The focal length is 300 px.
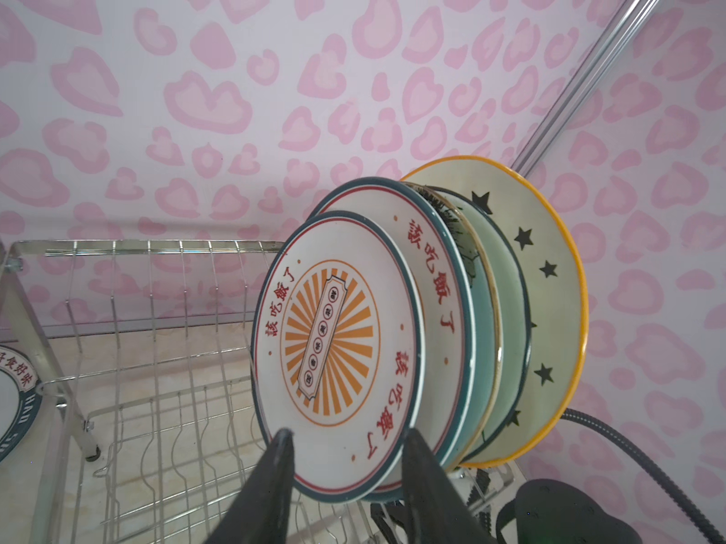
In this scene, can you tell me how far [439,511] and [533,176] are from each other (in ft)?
2.394

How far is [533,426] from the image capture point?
7.24 inches

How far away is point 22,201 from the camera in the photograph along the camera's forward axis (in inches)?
13.97

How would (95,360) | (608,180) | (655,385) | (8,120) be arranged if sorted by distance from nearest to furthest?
(8,120) < (95,360) < (655,385) < (608,180)

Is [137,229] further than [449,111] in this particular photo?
No

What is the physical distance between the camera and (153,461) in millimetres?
406

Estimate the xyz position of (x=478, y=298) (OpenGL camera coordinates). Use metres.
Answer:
(0.060, -0.013, -0.163)

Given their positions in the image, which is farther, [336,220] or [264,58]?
[264,58]

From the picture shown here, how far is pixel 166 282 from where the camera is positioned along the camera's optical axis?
20.41 inches

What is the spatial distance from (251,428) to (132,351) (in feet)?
0.768

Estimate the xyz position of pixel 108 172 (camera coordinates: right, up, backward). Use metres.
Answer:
(-0.331, 0.121, -0.376)

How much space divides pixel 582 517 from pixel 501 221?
202 millimetres

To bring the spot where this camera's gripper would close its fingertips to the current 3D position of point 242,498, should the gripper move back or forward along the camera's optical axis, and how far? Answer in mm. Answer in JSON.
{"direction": "back", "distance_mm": 29}

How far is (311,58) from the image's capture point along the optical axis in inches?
15.40

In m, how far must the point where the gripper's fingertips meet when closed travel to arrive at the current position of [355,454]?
0.100

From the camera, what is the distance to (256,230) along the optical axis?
0.525m

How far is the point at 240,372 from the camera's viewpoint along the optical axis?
537mm

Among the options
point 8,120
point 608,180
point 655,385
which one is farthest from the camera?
point 608,180

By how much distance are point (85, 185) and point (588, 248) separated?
809 mm

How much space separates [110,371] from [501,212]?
57.2 cm

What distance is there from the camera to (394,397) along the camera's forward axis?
0.554 feet

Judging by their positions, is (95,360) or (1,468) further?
(95,360)

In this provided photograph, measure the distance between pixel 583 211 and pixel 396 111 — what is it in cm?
39.6

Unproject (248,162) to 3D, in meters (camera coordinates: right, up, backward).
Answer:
(-0.171, 0.152, -0.443)

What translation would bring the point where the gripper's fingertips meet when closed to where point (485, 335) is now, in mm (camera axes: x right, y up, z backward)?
(69, 20, -66)

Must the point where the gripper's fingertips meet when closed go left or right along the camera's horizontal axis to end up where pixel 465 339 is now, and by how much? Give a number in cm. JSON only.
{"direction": "right", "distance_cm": 5.5}

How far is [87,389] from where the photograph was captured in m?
0.429
